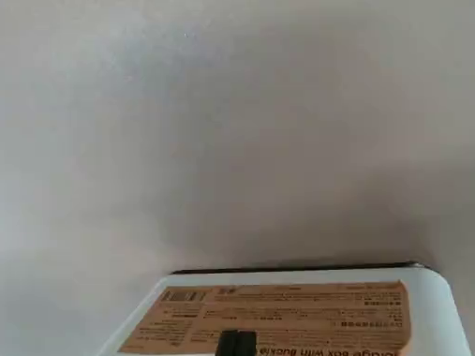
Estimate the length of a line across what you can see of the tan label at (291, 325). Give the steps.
Actual size ≈ 15.2 cm
Edges: (138, 325), (409, 325)
Size in the image = 409 − 138 = 271 px
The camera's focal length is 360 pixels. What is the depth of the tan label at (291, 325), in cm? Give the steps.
Depth = focal length × actual size ÷ size in the image = 360 × 15.2 ÷ 271 = 20.2 cm
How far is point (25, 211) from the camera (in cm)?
28.6
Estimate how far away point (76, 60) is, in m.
0.21
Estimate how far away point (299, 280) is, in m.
0.23
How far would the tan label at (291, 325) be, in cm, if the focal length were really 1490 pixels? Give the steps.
Depth = focal length × actual size ÷ size in the image = 1490 × 15.2 ÷ 271 = 83.6 cm
